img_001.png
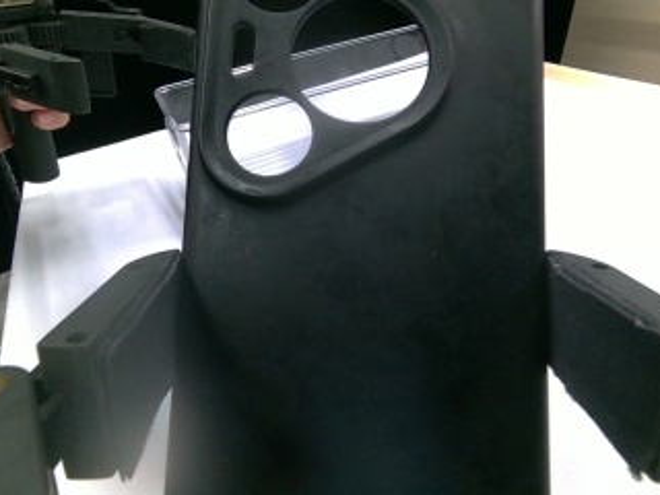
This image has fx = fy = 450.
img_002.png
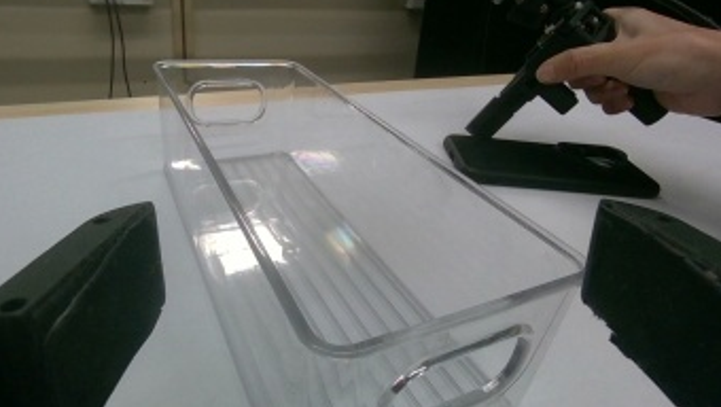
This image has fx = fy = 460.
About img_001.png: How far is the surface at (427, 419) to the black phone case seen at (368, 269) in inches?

1.1

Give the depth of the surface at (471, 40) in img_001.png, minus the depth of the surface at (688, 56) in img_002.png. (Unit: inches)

-9.2

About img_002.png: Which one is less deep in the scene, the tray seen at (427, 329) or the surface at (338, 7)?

tray seen at (427, 329)

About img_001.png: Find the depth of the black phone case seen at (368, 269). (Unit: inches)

3.2

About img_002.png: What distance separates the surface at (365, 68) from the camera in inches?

74.5

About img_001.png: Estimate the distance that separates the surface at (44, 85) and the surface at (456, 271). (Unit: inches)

7.5

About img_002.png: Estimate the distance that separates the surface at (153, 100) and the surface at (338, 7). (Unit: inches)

53.4

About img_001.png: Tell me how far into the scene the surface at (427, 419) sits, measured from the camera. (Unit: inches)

3.2

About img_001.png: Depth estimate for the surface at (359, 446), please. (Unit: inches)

3.1

